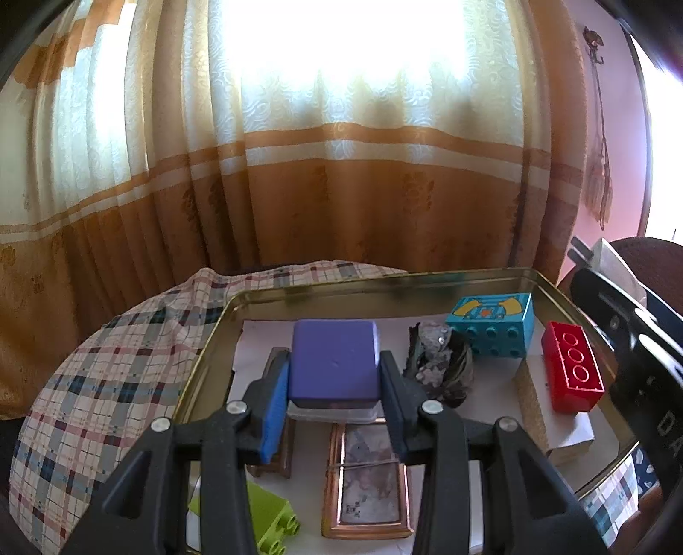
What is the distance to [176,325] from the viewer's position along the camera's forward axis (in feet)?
0.80

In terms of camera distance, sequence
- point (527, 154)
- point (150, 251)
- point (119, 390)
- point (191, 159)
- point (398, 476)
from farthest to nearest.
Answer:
point (150, 251), point (191, 159), point (527, 154), point (119, 390), point (398, 476)

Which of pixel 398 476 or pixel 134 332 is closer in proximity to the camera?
pixel 398 476

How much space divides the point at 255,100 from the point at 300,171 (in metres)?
0.17

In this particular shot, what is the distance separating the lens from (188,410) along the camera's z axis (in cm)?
12.3

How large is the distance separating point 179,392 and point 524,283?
33.1 cm

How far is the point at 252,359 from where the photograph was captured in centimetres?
20.2

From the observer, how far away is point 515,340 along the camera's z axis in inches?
5.58

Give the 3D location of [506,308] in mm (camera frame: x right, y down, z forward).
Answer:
(122, 11, 157)

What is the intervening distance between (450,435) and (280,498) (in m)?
0.08

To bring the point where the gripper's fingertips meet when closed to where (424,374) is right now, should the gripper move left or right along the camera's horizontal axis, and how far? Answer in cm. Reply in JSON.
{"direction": "right", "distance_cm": 5.5}

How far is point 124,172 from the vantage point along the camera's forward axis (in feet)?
1.61

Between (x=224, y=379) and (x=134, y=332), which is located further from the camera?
(x=134, y=332)

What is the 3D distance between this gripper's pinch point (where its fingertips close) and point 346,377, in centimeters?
2.8

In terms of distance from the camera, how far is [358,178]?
42.4cm

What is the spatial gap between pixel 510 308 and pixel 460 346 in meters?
0.05

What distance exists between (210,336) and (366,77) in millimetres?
488

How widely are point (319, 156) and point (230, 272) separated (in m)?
0.34

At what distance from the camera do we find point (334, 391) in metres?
0.10

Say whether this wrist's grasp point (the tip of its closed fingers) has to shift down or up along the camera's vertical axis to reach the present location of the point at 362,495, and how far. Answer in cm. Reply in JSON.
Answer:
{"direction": "down", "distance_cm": 6.3}

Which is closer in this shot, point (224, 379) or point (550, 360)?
point (550, 360)

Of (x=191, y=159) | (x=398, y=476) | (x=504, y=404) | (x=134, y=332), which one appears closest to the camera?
(x=398, y=476)

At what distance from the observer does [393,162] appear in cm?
41.6

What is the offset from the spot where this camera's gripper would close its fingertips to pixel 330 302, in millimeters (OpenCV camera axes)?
(-3, -27, 92)

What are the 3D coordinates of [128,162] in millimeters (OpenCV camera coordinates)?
(-556, -350, 476)

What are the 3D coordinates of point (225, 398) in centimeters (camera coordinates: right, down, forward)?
(-8.1, 7.9, 17.2)

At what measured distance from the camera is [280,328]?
0.733 ft
